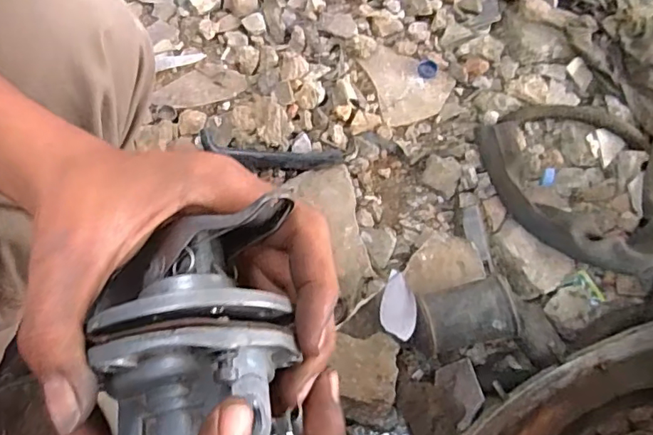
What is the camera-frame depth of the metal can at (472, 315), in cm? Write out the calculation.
Opposite edges: (412, 340), (517, 314)
Actual size parallel to the image plane ≈ 14.1 cm
Size in pixels = √((517 - 412)² + (340 - 314)²) = 108 px
Focal length ≈ 520 px
Distance from the camera = focal length · actual size / size in pixels = 520 · 14.1 / 108 = 67.9 cm
